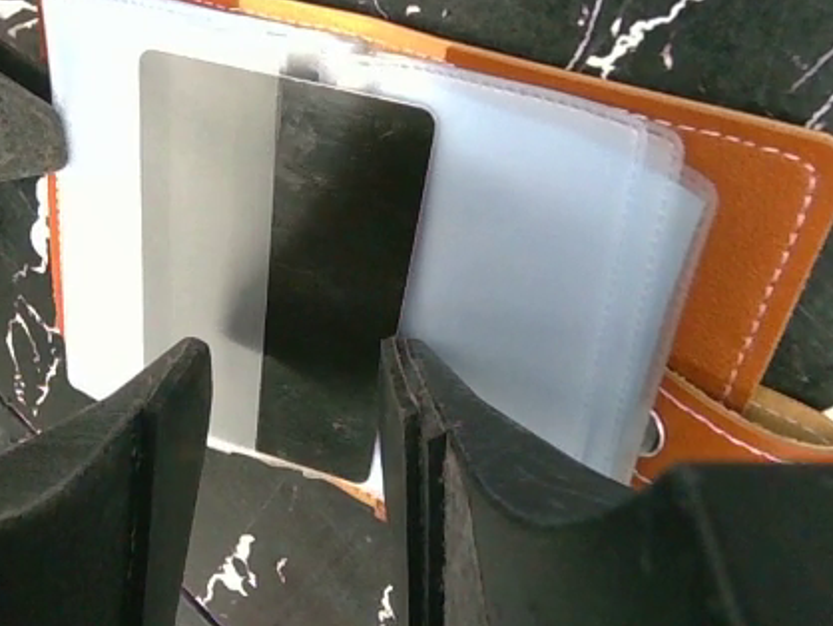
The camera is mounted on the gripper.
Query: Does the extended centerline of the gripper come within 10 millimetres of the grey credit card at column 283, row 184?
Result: No.
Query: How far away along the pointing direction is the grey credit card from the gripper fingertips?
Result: Approximately 20 millimetres.
